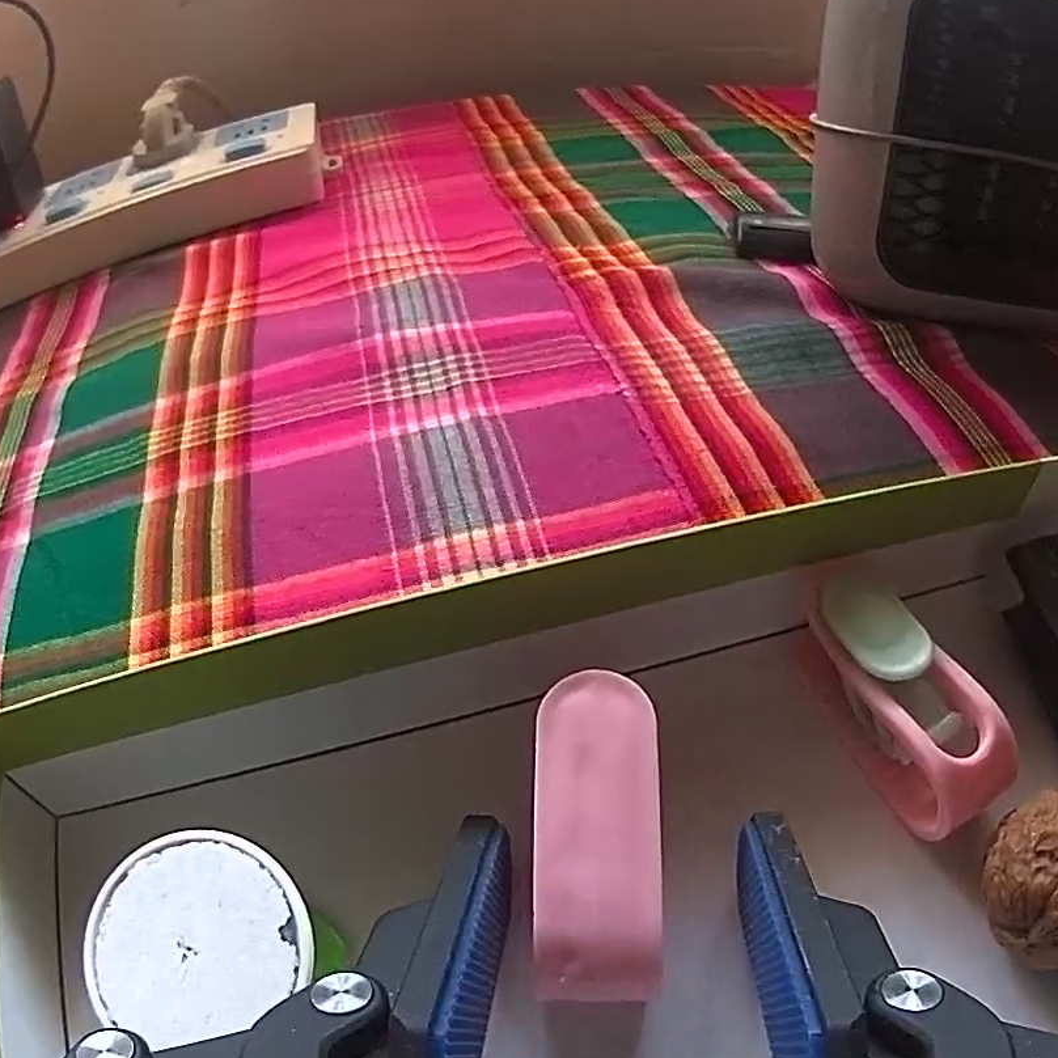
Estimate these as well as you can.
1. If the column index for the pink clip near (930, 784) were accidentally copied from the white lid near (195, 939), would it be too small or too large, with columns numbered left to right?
too small
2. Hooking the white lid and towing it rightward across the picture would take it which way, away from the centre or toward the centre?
toward the centre
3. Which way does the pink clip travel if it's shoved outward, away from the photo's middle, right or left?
right
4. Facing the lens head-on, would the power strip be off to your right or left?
right
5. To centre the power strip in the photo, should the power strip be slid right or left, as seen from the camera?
right
